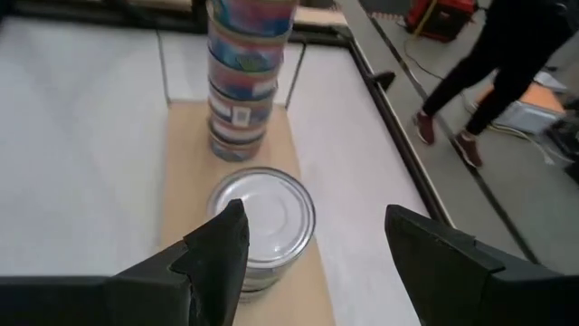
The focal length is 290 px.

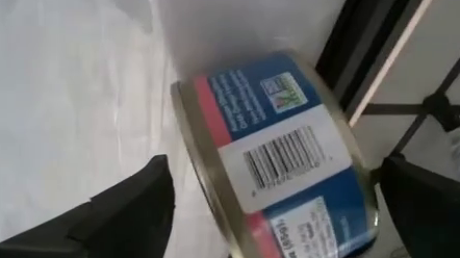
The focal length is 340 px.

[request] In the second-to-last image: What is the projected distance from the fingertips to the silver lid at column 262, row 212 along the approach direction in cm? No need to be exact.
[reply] 11 cm
